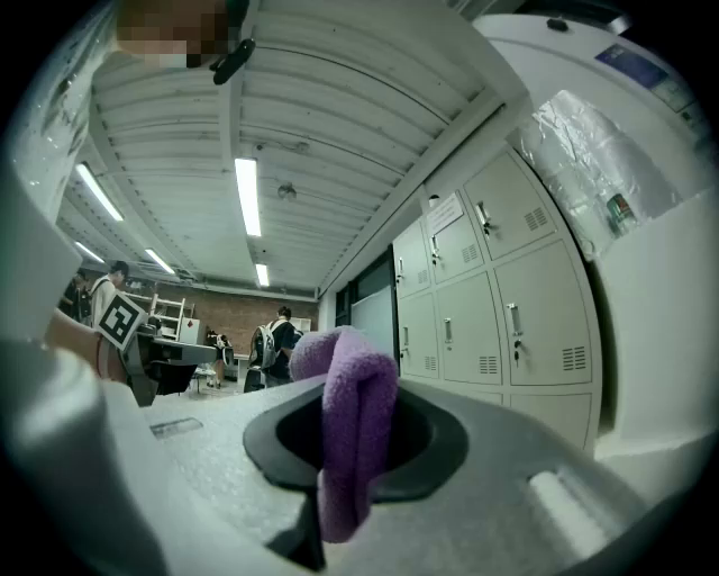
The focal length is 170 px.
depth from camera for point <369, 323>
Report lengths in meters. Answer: About 3.098 m.
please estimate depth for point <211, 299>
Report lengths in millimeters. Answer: About 4173 mm.
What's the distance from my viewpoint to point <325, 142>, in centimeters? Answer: About 135.6 cm.
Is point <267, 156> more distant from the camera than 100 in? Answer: No.
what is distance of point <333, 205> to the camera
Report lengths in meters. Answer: About 2.216 m.
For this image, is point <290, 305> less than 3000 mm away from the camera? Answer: No.
